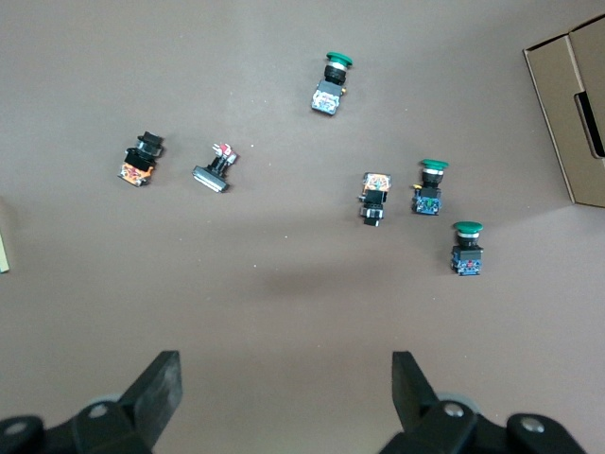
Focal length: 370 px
Tell me if the point at column 532, row 306 is nearer to the camera than 15 in. Answer in JSON.
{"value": false}

Tell me if the point at column 113, row 209 is nearer to the camera than 10 in. Answer in JSON.
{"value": false}

Tell me if the point at column 261, row 153 is nearer to the camera than 10 in. Answer in JSON.
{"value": false}

